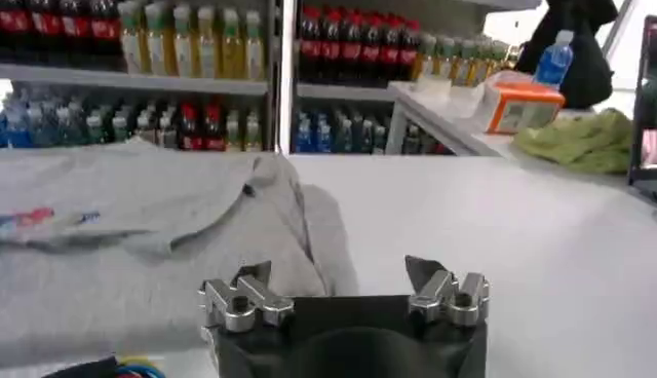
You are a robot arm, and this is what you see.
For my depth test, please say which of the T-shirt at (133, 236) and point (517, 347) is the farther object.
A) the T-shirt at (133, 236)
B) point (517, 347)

A) the T-shirt at (133, 236)

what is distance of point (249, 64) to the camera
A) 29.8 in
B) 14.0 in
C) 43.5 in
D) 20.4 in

C) 43.5 in

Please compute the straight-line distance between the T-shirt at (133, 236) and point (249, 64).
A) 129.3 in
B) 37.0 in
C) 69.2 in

B) 37.0 in

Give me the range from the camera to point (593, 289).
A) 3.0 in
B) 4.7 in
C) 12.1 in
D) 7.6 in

C) 12.1 in

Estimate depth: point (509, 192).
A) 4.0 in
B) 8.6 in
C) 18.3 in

C) 18.3 in

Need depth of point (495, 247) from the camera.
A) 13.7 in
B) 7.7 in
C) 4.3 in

A) 13.7 in

